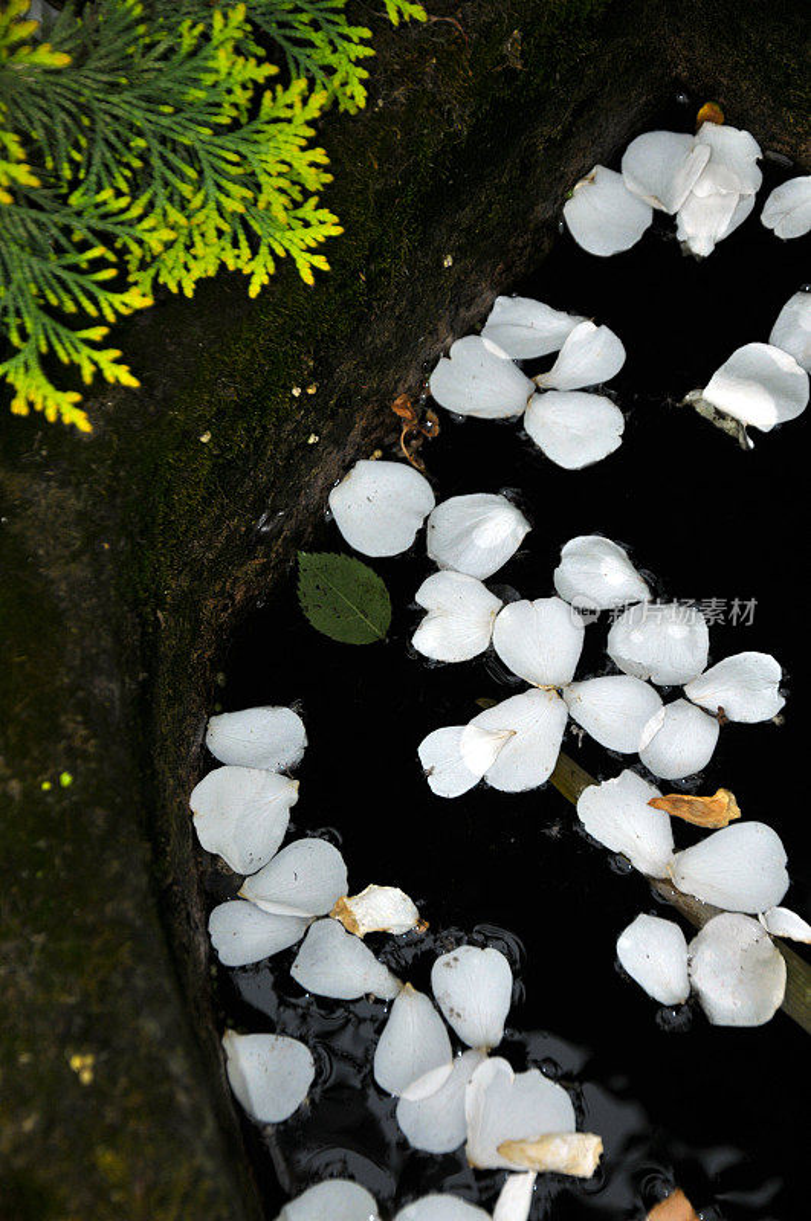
The green leaf floating on water near column 342, row 597 has a depth from the camera of 42.3 centimeters.
In camera coordinates, the brown dried leaf near column 700, row 808 has a depth of 40.2 centimeters.
The z-distance from the camera to the white flower petal near column 735, row 869 is 39.1 centimeters.
The spot at pixel column 743, row 83 lies at roughly 46.7 centimeters from the camera.
Measured point to point, the white flower petal near column 735, row 869 and the green leaf floating on water near column 342, row 597 are 13.2 centimeters apart.
